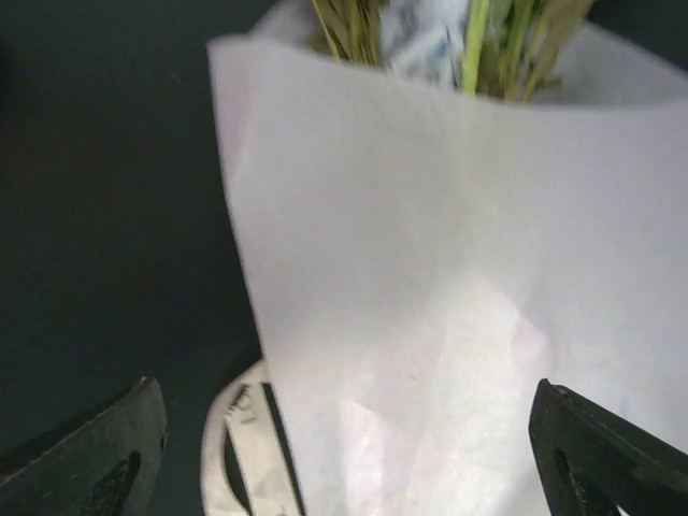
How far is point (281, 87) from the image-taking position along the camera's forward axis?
267 mm

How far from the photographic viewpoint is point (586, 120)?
0.876 ft

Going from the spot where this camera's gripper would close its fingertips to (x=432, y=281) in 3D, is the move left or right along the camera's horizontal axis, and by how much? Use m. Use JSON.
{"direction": "right", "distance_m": 0.051}

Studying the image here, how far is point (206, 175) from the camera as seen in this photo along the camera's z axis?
0.264m

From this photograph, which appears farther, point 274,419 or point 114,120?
point 114,120

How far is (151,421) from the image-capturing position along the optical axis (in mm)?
88

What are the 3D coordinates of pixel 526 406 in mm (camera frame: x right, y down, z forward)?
(101, 81, 233)

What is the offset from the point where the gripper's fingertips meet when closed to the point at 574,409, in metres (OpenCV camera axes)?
(0.042, -0.006, -0.018)

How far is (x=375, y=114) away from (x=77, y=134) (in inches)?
7.59

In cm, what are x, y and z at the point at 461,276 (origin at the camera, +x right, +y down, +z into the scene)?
(6.8, 0.9, 24.8)

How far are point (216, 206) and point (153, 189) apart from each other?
4.2 centimetres

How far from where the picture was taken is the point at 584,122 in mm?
267

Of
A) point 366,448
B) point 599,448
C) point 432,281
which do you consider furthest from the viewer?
point 432,281

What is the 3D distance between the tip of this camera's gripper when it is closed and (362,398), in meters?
0.144

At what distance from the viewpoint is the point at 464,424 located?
22.9cm

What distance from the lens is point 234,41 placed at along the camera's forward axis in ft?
0.923

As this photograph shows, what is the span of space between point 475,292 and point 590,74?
0.170 m

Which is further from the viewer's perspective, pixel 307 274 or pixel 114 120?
pixel 114 120

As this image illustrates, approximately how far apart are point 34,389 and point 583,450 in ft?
0.903

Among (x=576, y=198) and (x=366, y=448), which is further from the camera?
(x=576, y=198)

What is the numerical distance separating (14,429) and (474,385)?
25.8cm

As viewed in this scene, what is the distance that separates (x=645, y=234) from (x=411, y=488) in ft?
0.664

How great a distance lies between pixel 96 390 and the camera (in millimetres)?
236

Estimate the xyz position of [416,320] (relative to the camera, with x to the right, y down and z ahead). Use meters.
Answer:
(0.041, 0.034, 0.243)

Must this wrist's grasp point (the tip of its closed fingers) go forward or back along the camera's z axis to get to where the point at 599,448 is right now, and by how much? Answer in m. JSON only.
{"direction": "back", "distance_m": 0.026}

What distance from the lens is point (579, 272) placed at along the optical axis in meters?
0.249

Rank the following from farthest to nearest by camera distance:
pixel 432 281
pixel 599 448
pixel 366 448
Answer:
pixel 432 281, pixel 366 448, pixel 599 448
